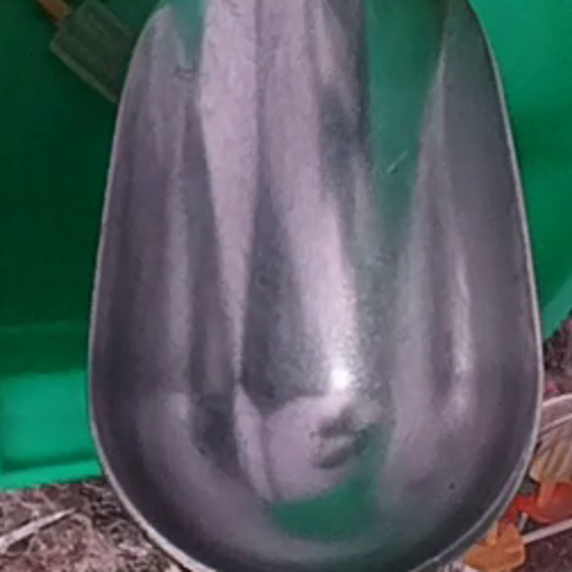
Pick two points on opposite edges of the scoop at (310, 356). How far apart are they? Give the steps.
Physical span ≈ 6.0 cm
Edge pixels: (91, 356), (539, 356)
Apparent span = 539 − 91 = 448 px
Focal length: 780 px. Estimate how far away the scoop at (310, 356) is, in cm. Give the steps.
Depth = focal length × physical span / apparent span = 780 × 6.0 / 448 = 10.4 cm
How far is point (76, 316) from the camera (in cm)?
15.7
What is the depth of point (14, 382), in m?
0.109
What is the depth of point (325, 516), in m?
0.094
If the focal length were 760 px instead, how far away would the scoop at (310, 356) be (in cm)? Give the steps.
Depth = focal length × physical span / apparent span = 760 × 6.0 / 448 = 10.2 cm
